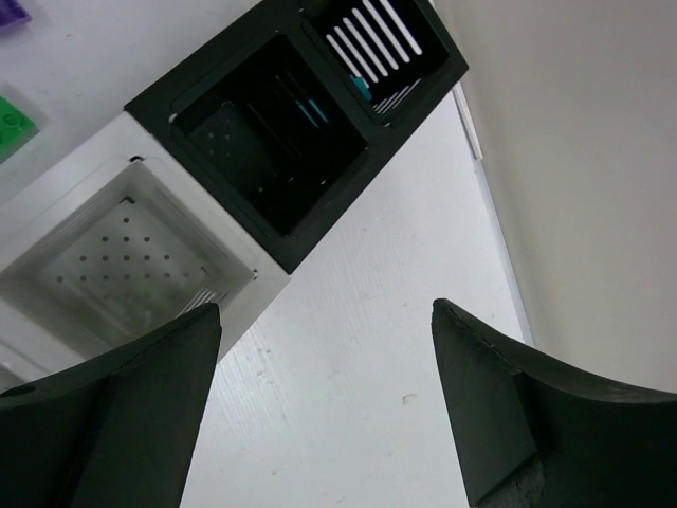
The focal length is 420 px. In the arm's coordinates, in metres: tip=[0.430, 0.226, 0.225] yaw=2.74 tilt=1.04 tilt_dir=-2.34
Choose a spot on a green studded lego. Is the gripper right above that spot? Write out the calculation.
Green studded lego: at (17, 127)
Where the gripper would land: (261, 303)
Error right in the image ≈ -0.112 m
Error up in the image ≈ 0.103 m
Image right, in the arm's axes = (cos(yaw), sin(yaw)) = (cos(2.74), sin(2.74)) = (-0.920, 0.391)
Image up, in the arm's axes = (-sin(yaw), cos(yaw)) = (-0.391, -0.920)
Move = error right × image right + error up × image up = -0.112 × (-0.920, 0.391) + 0.103 × (-0.391, -0.920) = (0.063, -0.139) m
New position = tip + move = (0.430, 0.226) + (0.063, -0.139) = (0.493, 0.087) m
Distance to move = √(0.063² + (-0.139)²) = 0.153 m
Lined up (within 0.02 m)? 0.153 ≥ 0.02, so no
